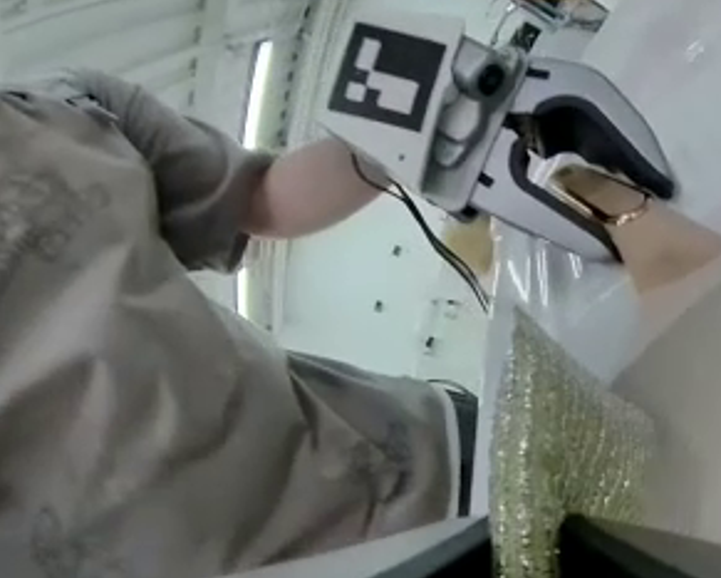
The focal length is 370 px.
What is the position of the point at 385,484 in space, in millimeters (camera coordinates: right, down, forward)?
(11, 164, 302)

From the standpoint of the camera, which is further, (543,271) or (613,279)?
(543,271)

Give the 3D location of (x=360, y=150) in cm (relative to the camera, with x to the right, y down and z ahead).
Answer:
(-0.3, -7.5, 21.0)

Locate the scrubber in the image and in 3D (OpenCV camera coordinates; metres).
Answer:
[538,447], at (0.044, 0.042, 0.084)

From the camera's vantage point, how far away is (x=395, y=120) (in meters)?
0.198

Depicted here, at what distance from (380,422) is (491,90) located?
0.277 meters

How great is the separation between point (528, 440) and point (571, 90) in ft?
0.655

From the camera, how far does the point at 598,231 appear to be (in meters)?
0.182

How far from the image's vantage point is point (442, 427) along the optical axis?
0.336 meters

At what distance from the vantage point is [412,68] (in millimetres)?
188

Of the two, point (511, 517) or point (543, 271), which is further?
point (543, 271)

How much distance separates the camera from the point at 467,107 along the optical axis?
0.194m

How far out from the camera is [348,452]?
1.026 ft

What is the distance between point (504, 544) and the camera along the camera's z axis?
2.77 inches

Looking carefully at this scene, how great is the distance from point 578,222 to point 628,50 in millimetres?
205

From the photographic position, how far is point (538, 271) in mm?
259

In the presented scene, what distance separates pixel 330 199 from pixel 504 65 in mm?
215

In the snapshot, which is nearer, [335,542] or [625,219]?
[625,219]
